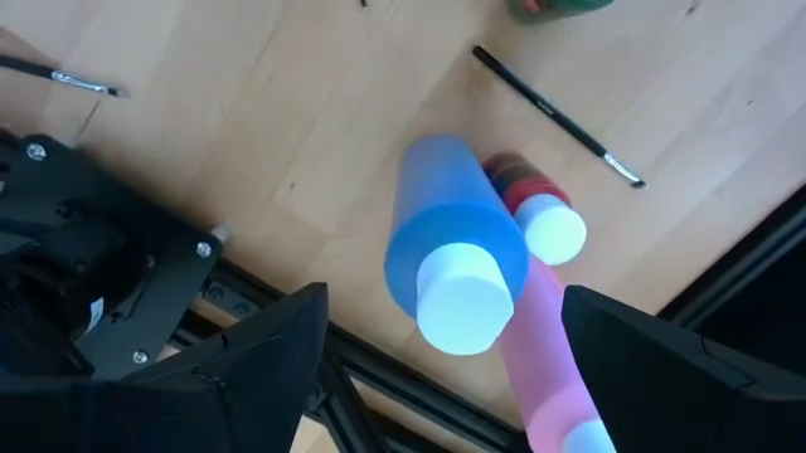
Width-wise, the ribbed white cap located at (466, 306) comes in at 1.1in.
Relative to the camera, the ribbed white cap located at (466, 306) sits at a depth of 4.6in.
